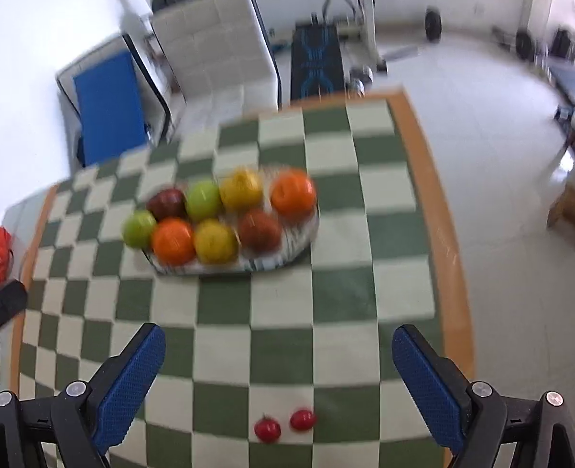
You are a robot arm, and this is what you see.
Q1. In this image, which is closer: pixel (363,91) or pixel (304,398)?
A1. pixel (304,398)

Q2. Along the viewing direction, how far away is pixel (103,210), in mm? Number only.
A2. 507

Q3. Is pixel (462,344) or pixel (161,232) the nearer one?
A3. pixel (462,344)

